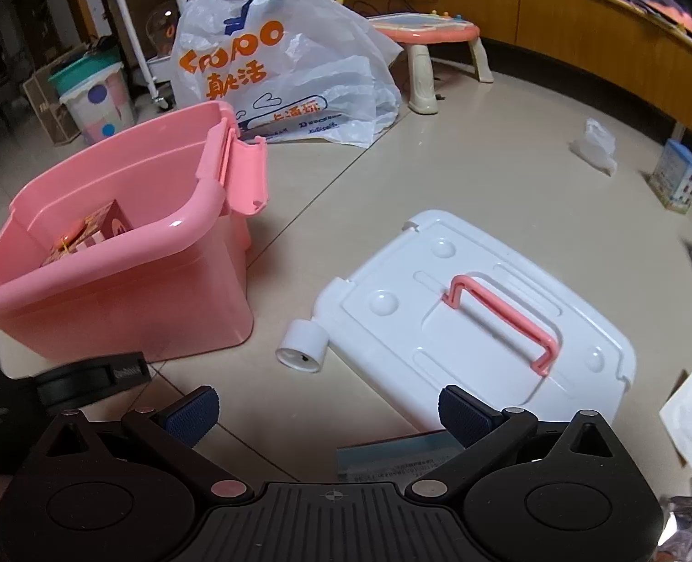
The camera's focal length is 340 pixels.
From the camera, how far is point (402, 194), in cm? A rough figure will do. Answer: 40
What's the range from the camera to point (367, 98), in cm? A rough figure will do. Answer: 47
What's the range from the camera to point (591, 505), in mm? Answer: 40
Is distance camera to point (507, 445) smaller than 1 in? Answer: No.
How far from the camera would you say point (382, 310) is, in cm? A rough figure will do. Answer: 28
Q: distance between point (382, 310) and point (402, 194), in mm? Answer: 182
